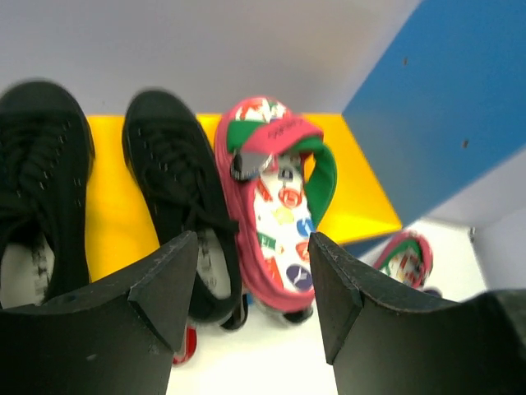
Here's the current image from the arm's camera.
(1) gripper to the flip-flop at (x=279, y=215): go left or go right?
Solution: right
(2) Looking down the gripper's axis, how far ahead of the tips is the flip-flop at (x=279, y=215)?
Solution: 10.9 centimetres
